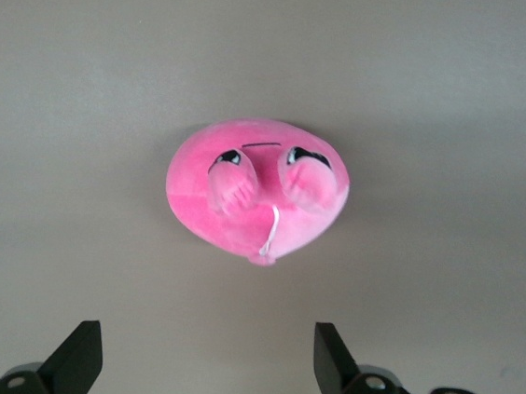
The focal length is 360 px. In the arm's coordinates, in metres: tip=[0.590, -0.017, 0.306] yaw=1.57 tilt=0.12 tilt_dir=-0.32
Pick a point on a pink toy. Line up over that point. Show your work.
Pink toy: pixel (257, 190)
Spot straight below the gripper: (227, 231)
Error right in the image ≈ 0.027 m
Error up in the image ≈ 0.048 m
Image right, in the arm's axes = (cos(yaw), sin(yaw)) = (cos(1.57), sin(1.57)) = (0.001, 1.000)
Image up, in the arm's axes = (-sin(yaw), cos(yaw)) = (-1.000, 0.001)
Move = error right · image right + error up · image up = 0.027 · (0.001, 1.000) + 0.048 · (-1.000, 0.001) = (-0.048, 0.027) m
Goal = tip + move = (0.590, -0.017) + (-0.048, 0.027) = (0.542, 0.010) m
Length of the move = √((-0.048)² + 0.027²) = 0.055 m
Lined up before the move (within 0.02 m)? 0.055 ≥ 0.02, so no
